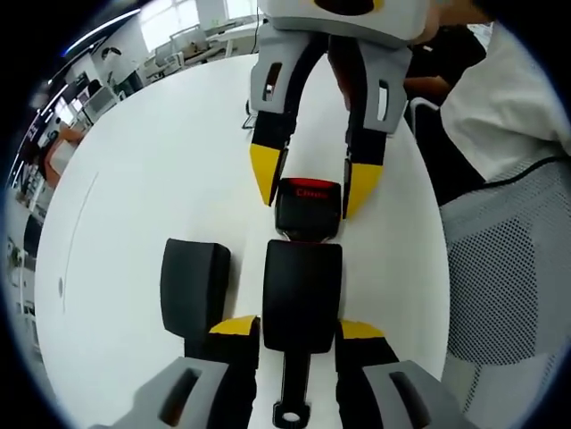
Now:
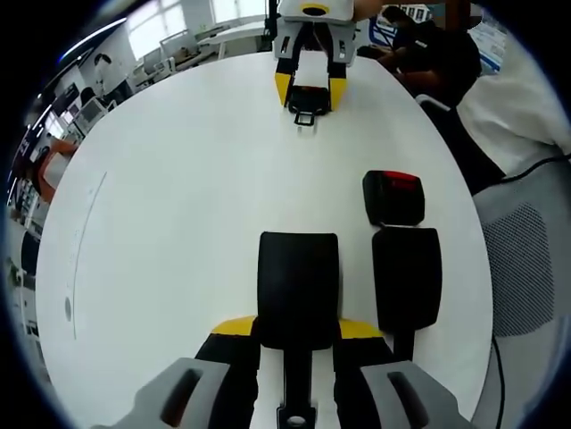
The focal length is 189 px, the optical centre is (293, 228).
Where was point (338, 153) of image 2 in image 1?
hidden
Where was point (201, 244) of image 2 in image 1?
[144, 238]
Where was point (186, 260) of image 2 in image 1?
[134, 250]
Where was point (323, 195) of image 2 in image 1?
[239, 200]
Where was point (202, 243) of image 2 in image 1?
[145, 237]
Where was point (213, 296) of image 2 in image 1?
[146, 280]
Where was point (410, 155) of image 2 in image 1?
hidden
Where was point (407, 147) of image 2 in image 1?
hidden
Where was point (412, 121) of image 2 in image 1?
hidden
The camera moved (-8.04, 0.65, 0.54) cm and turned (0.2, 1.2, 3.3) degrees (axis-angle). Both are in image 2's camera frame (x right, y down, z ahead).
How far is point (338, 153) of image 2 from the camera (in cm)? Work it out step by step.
In image 1: hidden, so can't triangulate
Estimated depth ≈ 18.0 cm
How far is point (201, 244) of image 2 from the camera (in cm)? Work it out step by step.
In image 1: (144, 238)
Lens distortion: too large to triangulate
Estimated depth ≈ 14.3 cm
